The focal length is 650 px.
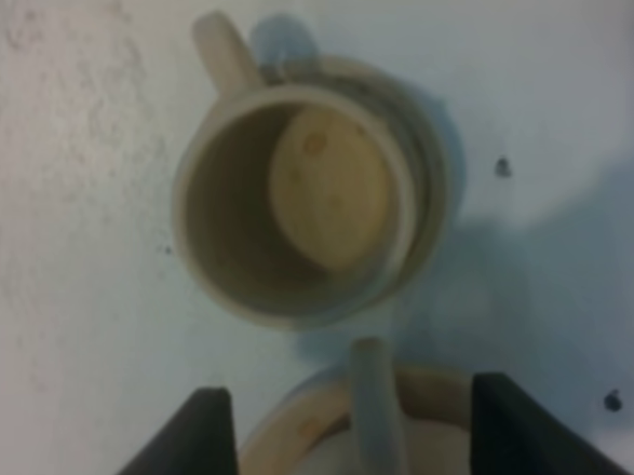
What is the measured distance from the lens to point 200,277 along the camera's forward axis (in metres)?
0.150

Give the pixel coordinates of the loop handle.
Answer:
[375,410]

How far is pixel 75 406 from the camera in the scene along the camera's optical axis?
0.199m

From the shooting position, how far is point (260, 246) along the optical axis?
0.575 ft

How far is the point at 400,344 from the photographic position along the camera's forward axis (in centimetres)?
19.5

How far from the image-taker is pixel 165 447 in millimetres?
93

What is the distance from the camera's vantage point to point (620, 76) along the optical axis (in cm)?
18.2

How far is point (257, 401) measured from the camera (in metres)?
0.198

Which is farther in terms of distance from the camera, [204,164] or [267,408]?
[267,408]

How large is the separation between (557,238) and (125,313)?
0.422ft

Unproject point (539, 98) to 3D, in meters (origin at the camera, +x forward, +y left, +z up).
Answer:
(0.183, -0.062, 0.039)

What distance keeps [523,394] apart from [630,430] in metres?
0.116

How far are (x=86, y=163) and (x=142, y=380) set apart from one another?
6.6 cm

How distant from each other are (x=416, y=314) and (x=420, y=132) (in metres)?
0.054

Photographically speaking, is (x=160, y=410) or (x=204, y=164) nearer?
(x=204, y=164)

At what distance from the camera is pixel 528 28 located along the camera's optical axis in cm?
18.0

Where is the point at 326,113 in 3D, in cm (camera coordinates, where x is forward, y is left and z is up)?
(17.6, -0.3, 3.3)
